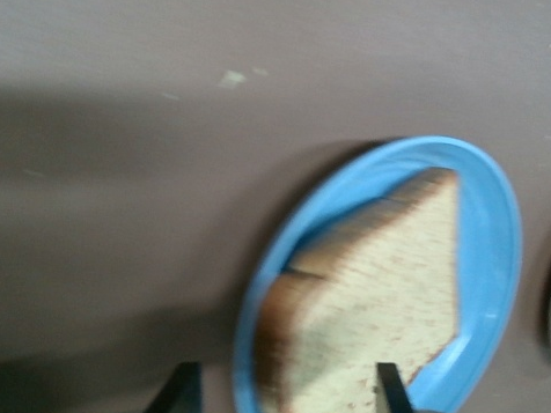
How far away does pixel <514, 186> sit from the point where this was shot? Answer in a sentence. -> Pixel <514, 186> lies at roughly 29.3 centimeters from the camera.
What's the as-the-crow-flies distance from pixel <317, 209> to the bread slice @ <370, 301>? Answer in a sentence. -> The Euclidean distance from pixel <317, 209> to the bread slice @ <370, 301> measures 5.0 centimeters.
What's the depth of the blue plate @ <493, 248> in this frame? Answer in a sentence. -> The picture puts the blue plate @ <493, 248> at a depth of 27.2 centimeters.
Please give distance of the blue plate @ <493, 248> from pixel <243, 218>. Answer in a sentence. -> The segment joining the blue plate @ <493, 248> and pixel <243, 218> has a length of 17.0 centimeters.
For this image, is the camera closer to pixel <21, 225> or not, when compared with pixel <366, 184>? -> yes
